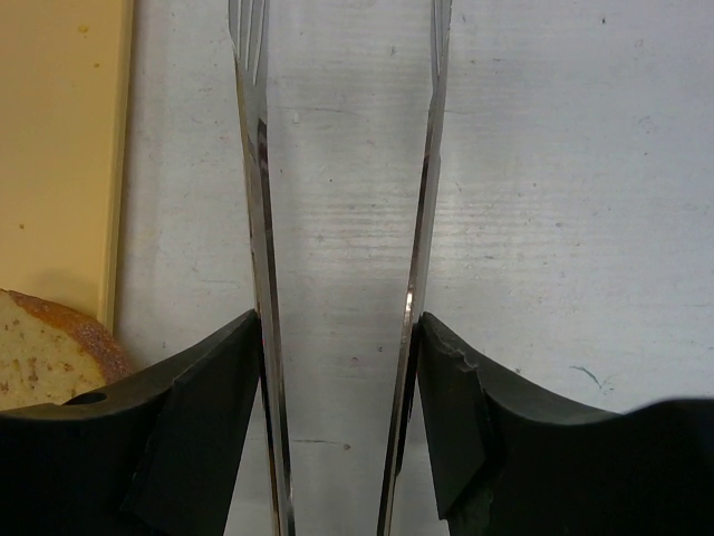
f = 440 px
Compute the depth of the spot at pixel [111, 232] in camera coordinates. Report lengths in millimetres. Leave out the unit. 177
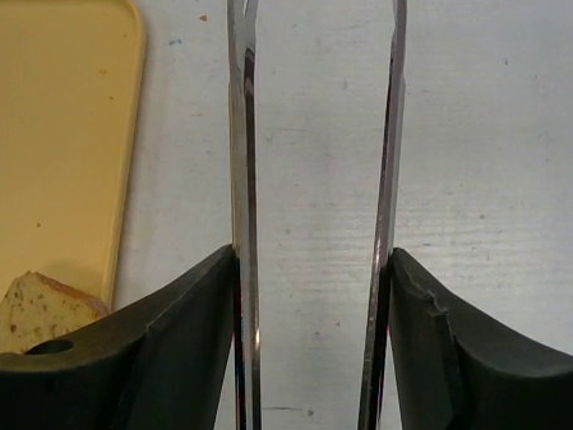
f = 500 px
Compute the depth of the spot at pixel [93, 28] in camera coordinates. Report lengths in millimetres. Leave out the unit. 282
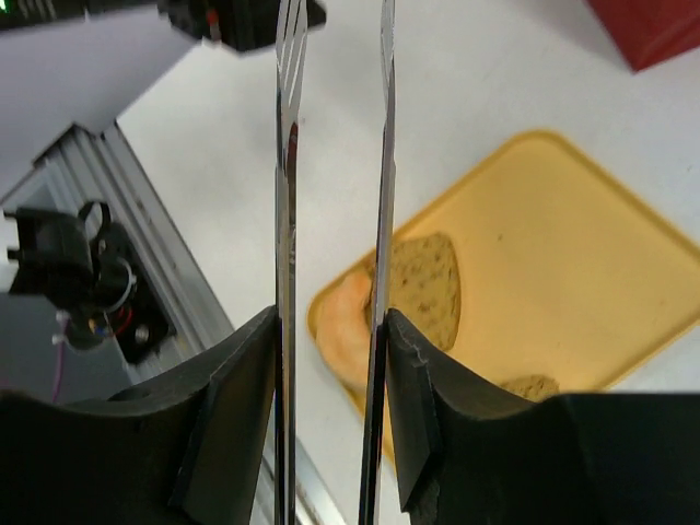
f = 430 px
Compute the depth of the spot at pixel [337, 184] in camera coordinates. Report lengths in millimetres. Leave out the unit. 480
